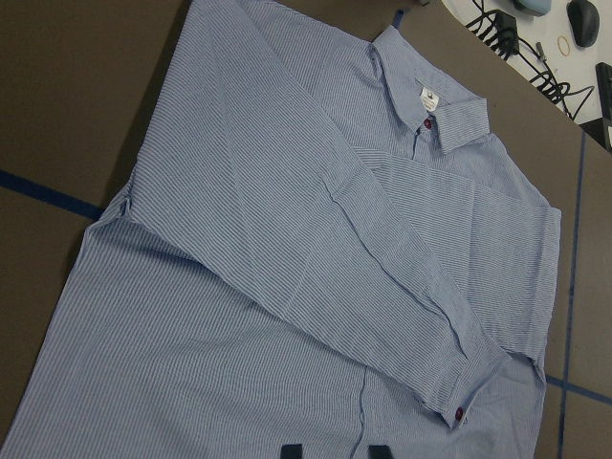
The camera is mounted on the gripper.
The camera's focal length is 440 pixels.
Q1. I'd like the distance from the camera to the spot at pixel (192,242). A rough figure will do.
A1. 13 inches.

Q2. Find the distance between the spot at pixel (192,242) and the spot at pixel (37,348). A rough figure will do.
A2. 5 inches.

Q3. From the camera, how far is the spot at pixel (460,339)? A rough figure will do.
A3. 19 inches.

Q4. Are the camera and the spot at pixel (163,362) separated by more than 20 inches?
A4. No.

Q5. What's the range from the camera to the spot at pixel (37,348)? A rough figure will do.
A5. 11 inches.

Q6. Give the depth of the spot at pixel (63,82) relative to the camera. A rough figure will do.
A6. 12 inches.

